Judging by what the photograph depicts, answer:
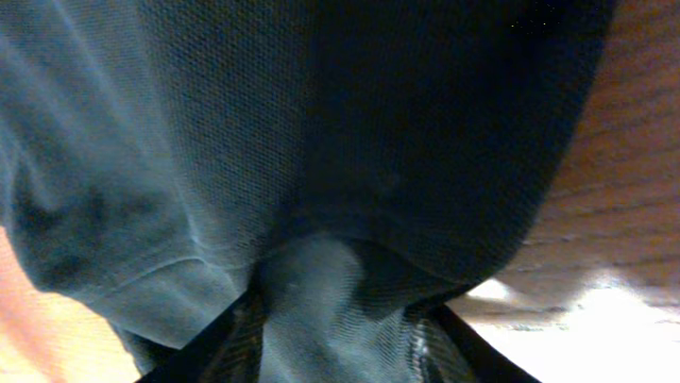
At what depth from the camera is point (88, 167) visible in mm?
125

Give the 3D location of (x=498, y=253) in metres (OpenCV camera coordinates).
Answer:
(0.035, 0.014, 0.074)

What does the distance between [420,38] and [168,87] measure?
49 mm

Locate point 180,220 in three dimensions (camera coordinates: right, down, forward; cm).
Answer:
(-5.2, 1.0, 11.3)

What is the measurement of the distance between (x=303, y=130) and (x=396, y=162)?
0.02 metres

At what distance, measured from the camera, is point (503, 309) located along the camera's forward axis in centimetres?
8.4

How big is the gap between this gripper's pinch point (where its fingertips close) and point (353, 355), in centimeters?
1.8

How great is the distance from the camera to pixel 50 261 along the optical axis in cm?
12.9

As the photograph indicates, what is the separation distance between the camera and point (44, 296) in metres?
0.25

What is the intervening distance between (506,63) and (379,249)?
50 millimetres

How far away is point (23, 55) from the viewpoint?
0.12 m

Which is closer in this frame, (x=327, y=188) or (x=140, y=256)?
(x=327, y=188)

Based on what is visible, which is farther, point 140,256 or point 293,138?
point 140,256

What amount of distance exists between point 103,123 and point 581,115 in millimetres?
133

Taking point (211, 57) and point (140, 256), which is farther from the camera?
point (140, 256)

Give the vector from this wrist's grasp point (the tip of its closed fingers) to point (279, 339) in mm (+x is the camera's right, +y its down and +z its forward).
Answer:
(-18, 12, 13)

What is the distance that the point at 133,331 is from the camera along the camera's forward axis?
132 mm

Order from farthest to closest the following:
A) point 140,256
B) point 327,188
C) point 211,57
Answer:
point 140,256, point 327,188, point 211,57

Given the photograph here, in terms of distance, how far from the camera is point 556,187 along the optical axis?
0.222ft

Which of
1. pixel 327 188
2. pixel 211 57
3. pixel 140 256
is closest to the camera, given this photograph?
pixel 211 57

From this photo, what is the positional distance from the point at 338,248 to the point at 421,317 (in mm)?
27

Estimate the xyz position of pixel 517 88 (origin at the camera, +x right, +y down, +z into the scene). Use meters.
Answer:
(0.033, -0.019, 0.063)

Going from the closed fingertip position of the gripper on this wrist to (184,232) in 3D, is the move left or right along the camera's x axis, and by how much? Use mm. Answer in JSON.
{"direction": "left", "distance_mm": 50}

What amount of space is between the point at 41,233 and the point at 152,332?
2.28 inches

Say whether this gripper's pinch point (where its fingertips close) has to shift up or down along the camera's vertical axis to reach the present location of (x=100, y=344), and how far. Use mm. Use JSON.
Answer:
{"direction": "down", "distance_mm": 74}

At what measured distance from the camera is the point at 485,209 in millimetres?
72

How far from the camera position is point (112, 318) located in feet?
0.42
